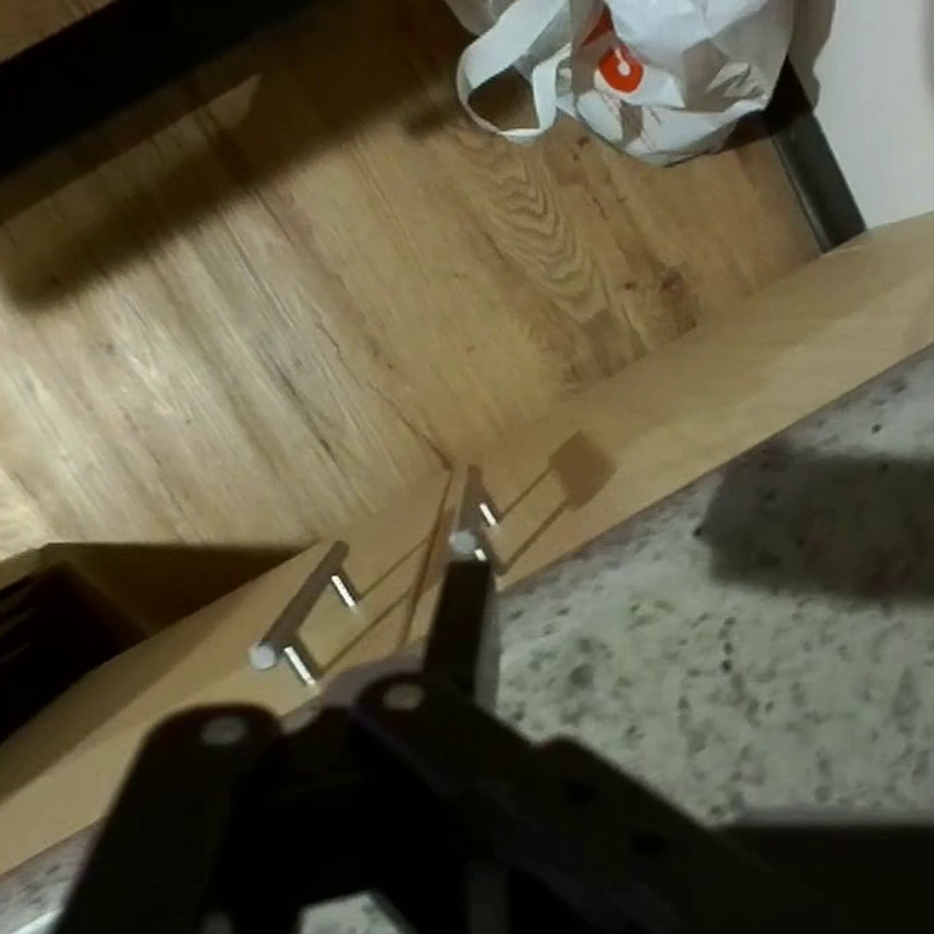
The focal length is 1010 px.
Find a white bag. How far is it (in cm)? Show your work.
Pixel: (598, 50)
Opposite edges: (457, 82), (776, 82)
Apparent span = 776 - 457 = 319 px
Actual span ≈ 25.6 cm
Depth = focal length × actual span / apparent span = 1010 × 25.6 / 319 = 81.1 cm
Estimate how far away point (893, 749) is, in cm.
25.1
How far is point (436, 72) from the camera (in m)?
1.026
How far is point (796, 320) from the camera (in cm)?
68.8
